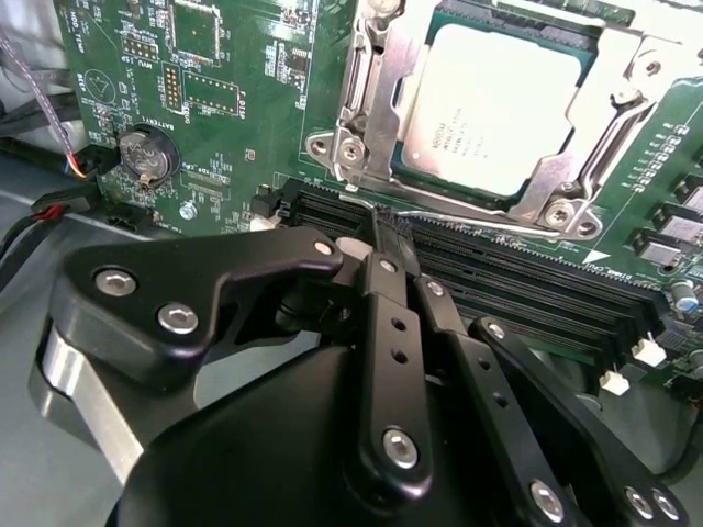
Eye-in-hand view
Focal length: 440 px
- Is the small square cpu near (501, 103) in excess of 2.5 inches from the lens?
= yep
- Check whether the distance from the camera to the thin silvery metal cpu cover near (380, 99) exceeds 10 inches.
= nope
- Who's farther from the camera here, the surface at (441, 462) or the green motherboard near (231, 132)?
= green motherboard near (231, 132)
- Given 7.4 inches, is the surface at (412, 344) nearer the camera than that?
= yep
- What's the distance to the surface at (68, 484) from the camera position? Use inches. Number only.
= 4.8
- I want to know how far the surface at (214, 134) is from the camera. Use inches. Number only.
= 6.2
